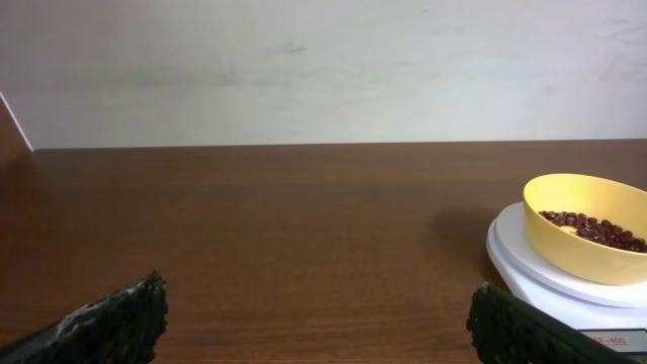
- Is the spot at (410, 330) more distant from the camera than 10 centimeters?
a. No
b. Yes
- b
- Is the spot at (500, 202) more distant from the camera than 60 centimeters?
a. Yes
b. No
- b
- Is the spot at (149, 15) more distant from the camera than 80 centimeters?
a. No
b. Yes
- a
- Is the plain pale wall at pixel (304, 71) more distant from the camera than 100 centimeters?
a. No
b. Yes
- a
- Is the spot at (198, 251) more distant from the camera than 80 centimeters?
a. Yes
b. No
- b
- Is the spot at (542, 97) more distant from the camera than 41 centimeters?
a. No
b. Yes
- b
